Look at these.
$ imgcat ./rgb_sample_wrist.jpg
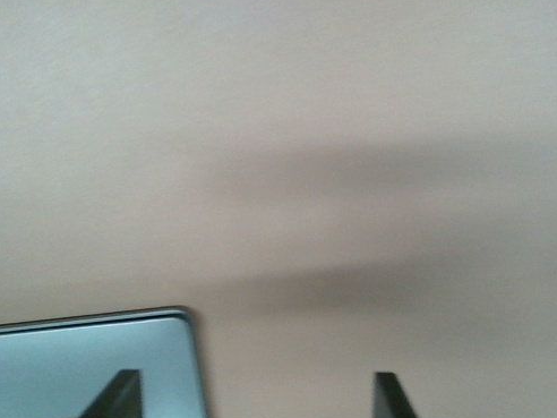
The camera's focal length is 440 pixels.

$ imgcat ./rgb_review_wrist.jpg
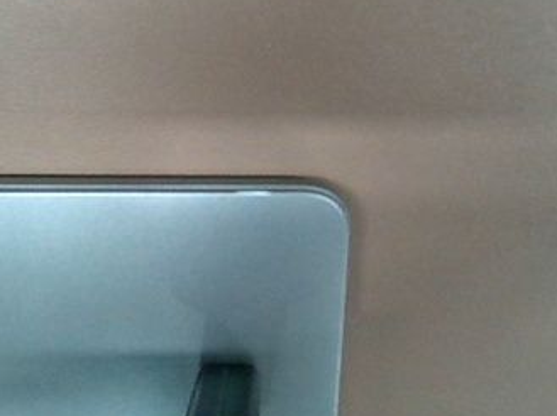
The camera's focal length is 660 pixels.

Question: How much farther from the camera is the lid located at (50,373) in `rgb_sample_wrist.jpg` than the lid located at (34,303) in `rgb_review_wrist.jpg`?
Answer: 13.3 centimetres

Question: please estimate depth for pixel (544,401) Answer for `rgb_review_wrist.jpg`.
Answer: Approx. 18.3 centimetres

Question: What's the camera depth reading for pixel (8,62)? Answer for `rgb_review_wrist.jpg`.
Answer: Approx. 13.9 centimetres

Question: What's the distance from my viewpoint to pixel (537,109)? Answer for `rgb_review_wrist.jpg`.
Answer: Approx. 14.8 centimetres

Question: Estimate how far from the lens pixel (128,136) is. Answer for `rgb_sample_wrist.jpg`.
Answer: Approx. 26.5 centimetres

